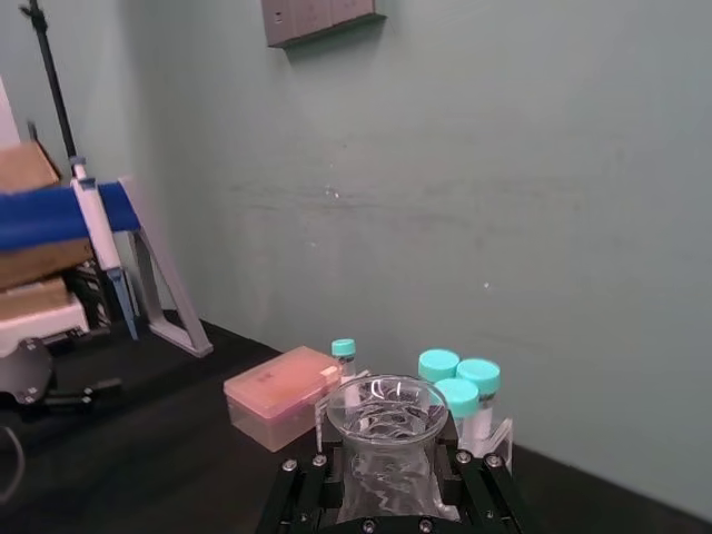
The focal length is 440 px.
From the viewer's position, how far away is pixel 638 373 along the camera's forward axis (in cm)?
61.0

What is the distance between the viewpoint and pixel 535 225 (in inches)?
25.48

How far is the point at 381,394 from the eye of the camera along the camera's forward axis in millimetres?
160

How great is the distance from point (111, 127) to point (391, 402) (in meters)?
1.635

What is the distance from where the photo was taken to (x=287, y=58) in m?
0.873

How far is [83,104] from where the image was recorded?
5.113ft

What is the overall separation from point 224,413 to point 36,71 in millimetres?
1931

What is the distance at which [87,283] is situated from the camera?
165.0 centimetres

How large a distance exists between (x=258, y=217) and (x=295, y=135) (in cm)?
24.9

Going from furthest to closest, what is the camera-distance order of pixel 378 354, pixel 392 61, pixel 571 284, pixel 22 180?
pixel 22 180, pixel 378 354, pixel 392 61, pixel 571 284

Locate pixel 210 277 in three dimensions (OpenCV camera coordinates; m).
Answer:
(-0.433, 0.029, 1.309)

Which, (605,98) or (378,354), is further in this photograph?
(378,354)

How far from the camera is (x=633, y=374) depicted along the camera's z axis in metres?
0.614

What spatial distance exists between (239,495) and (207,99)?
95.9 cm

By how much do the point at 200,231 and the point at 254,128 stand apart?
0.414m

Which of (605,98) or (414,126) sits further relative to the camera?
(414,126)

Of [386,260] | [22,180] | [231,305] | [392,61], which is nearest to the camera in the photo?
[392,61]

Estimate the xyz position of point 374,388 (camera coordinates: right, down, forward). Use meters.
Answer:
(0.007, 0.044, 0.161)

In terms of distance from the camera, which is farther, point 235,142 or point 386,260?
point 235,142

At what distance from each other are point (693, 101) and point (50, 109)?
2114mm

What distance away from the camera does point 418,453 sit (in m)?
0.139

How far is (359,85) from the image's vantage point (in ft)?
2.559

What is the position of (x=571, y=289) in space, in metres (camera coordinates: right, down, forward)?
(0.316, 0.032, 0.639)
